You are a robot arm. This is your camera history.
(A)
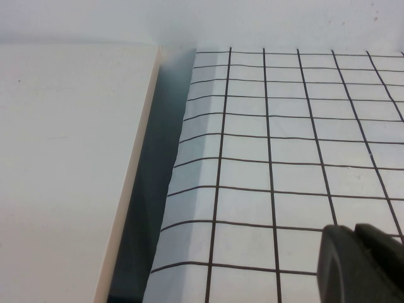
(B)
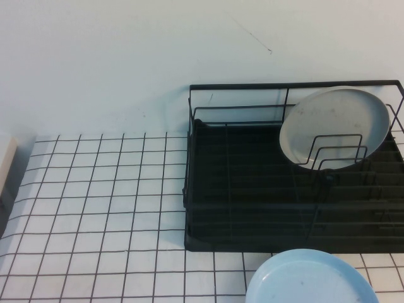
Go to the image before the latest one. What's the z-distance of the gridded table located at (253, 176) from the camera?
39.7 centimeters.
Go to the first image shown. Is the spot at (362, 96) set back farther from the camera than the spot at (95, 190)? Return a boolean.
True
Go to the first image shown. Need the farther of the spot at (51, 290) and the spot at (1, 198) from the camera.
The spot at (1, 198).
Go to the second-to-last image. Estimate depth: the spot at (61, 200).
35.5 centimeters.
